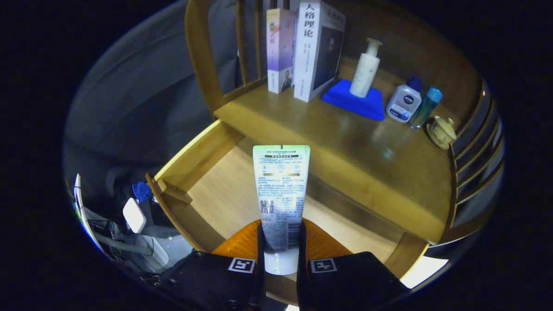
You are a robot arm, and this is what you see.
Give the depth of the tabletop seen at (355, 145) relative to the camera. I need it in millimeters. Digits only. 178
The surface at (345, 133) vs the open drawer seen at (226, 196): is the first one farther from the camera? No.
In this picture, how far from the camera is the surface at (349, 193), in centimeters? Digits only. 13.9
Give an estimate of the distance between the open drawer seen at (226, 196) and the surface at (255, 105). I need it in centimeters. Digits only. 19.1
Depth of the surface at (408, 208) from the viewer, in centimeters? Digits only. 11.6
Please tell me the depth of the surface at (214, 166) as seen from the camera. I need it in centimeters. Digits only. 29.5
